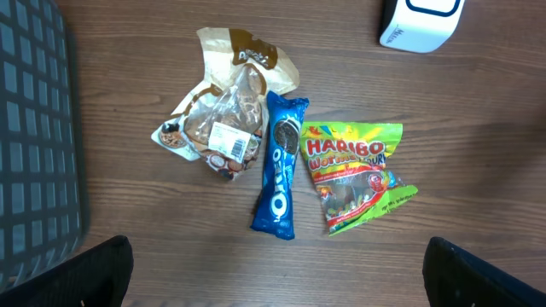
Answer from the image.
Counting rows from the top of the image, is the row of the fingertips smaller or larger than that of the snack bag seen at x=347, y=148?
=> larger
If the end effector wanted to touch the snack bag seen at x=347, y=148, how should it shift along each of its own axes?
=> right: 10.3 cm / down: 9.2 cm / forward: 28.3 cm
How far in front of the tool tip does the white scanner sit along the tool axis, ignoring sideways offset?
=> ~34.0 cm
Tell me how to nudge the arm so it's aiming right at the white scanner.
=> right: 19.6 cm / up: 7.1 cm
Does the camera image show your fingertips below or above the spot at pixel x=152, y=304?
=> above
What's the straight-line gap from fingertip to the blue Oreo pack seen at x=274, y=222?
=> ~27.0 cm
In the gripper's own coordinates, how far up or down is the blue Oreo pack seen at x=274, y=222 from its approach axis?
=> down: 16.5 cm
